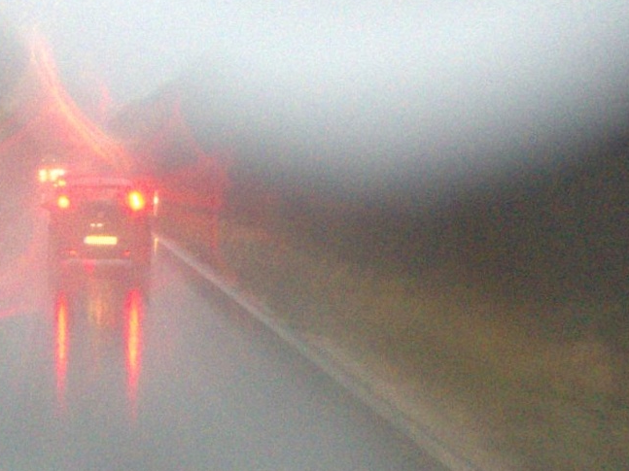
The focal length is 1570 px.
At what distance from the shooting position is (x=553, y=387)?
11.8 meters

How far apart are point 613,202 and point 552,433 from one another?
13024 millimetres

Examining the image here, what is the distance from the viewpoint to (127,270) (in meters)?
24.1

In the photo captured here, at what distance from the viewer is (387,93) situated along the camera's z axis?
32938mm

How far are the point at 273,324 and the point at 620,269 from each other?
18.6 feet

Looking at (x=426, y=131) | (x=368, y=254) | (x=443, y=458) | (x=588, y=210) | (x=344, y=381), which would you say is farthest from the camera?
(x=368, y=254)

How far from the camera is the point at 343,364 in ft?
44.7

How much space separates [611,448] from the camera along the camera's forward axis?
9008 mm

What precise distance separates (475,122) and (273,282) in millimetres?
6894

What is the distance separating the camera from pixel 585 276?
76.8ft

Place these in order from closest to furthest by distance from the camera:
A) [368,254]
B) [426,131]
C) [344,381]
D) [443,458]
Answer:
[443,458] < [344,381] < [426,131] < [368,254]

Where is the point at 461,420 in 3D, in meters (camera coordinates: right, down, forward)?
(0.95, 1.15, 10.54)

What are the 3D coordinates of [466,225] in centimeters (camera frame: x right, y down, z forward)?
(228, -15, 2446)

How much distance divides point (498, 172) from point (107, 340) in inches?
302

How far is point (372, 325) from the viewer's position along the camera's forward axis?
16.3 meters

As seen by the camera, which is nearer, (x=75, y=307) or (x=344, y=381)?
(x=344, y=381)

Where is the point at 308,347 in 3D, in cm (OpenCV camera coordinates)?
(-6, 96, 1430)

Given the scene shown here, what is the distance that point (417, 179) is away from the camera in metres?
31.7

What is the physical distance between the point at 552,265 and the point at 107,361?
6857 mm

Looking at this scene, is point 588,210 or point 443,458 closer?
point 443,458

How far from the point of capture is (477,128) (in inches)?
1079

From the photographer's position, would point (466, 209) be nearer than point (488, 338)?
No

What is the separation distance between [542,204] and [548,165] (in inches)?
36.2
